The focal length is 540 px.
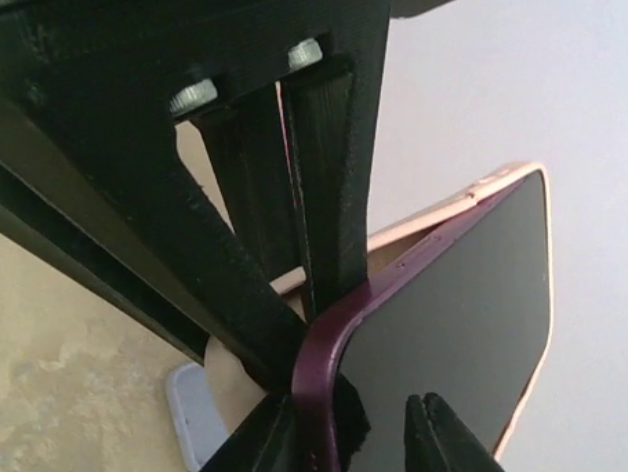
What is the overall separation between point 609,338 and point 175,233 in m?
0.519

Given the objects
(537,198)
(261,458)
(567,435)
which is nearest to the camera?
(261,458)

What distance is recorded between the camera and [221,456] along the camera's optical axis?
71 millimetres

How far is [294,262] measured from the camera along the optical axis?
0.373 ft

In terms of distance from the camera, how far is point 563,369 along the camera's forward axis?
0.513 meters

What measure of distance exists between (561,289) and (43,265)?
1.447ft

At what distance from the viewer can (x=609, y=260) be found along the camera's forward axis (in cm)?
48.2

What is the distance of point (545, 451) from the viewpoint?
0.528 m

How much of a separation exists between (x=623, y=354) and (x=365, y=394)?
486mm

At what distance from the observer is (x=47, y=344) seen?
1.079ft

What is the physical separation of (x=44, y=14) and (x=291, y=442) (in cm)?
6.4

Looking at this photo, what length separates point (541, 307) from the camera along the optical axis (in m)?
0.206

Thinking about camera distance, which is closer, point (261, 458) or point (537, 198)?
point (261, 458)

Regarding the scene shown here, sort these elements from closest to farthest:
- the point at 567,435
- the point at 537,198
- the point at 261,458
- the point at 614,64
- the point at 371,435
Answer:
the point at 261,458 → the point at 371,435 → the point at 537,198 → the point at 614,64 → the point at 567,435

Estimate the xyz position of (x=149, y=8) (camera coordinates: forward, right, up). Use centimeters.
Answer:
(5.8, -1.7, 2.4)

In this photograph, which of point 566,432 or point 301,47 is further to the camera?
point 566,432

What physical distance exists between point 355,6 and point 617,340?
500 millimetres

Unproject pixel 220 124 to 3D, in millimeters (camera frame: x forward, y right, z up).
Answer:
(115, -20, 23)

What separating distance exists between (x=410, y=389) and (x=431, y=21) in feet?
1.808

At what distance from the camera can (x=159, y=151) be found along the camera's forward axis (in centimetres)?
6.3

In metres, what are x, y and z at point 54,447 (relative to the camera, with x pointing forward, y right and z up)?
(0.315, -0.147, -0.121)

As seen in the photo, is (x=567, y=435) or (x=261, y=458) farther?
(x=567, y=435)

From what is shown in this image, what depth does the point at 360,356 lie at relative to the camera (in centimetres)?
8.8
